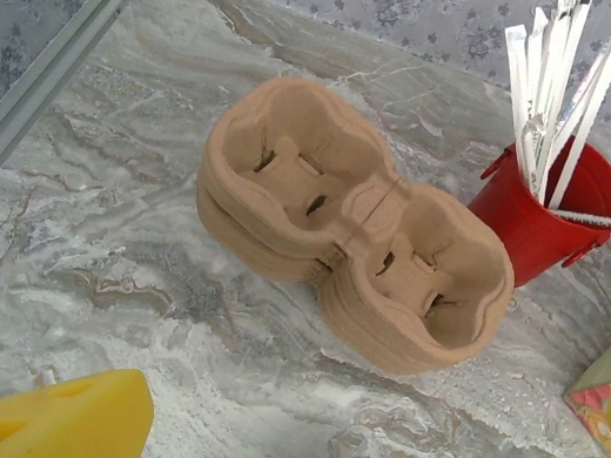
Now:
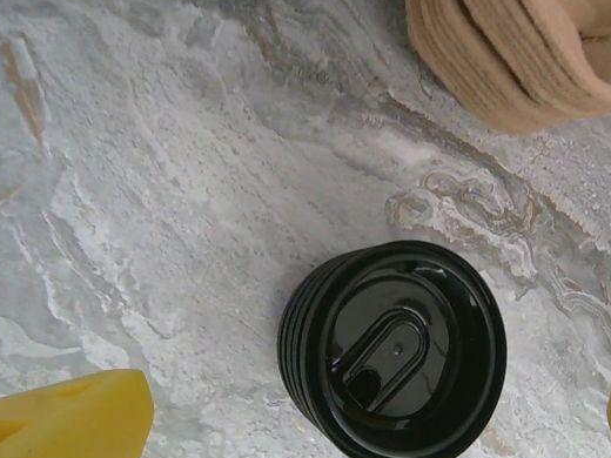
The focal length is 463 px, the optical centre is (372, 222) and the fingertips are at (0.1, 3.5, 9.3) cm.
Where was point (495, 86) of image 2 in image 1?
[384, 352]
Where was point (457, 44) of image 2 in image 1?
[351, 329]
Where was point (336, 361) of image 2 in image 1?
out of view
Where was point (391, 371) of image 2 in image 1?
out of view
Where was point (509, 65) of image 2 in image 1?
[385, 344]
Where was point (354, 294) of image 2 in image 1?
out of view
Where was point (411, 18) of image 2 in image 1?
[322, 309]
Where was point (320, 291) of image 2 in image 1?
out of view
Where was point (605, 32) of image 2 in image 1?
[456, 297]
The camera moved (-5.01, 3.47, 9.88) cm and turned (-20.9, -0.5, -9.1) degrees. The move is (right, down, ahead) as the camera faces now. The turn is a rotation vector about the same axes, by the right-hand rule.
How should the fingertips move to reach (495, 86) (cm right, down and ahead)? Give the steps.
Same point in image 1: (384, 352)
Lens distortion: small
Without the rotation = (384, 352) rotated by (20.9, 0.5, 9.1) degrees = (381, 181)
Shift in x = 381 − 495 = -114 px
Pixels from centre = 381 − 372 = 9 px
Depth = (focal length × move right − pixels from centre × move ahead) / shift = (463 × (-5.01) − 9 × 9.88) / (-114) = (-2319.63 − 88.92) / (-114) = -2408.55 / (-114) = 21.1 cm
Right of the camera = (x − centre x) × depth / focal length = (495 − 372) × 21.1 / 463 = 5.6 cm
Down from the camera = (y − centre y) × depth / focal length = (86 − 222) × 21.1 / 463 = -6.2 cm
From the fingertips = (right, down, depth) − fingertips = (5.6, -6.2, 21.1) − (0.1, 3.5, 9.3) = (5.5, -9.7, 11.8) cm
Between the fingers? no
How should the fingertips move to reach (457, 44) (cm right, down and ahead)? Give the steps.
Same point in image 1: (351, 329)
Lens distortion: small
Without the rotation = (351, 329) rotated by (20.9, 0.5, 9.1) degrees = (352, 154)
Shift in y = 154 − 44 = 110 px
Pixels from centre = 154 − 222 = -68 px
Depth = (focal length × move down − pixels from centre × move ahead) / shift = (463 × 3.47 − (-68) × 9.88) / 110 = (1606.61 − (-671.84)) / 110 = 2278.45 / 110 = 20.7 cm
Right of the camera = (x − centre x) × depth / focal length = (457 − 372) × 20.7 / 463 = 3.8 cm
Down from the camera = (y − centre y) × depth / focal length = (44 − 222) × 20.7 / 463 = -8.0 cm
From the fingertips = (right, down, depth) − fingertips = (3.8, -8.0, 20.7) − (0.1, 3.5, 9.3) = (3.7, -11.5, 11.4) cm
Between the fingers? no
